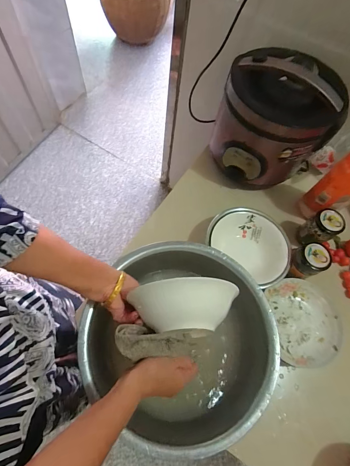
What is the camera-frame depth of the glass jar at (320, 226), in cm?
60.9
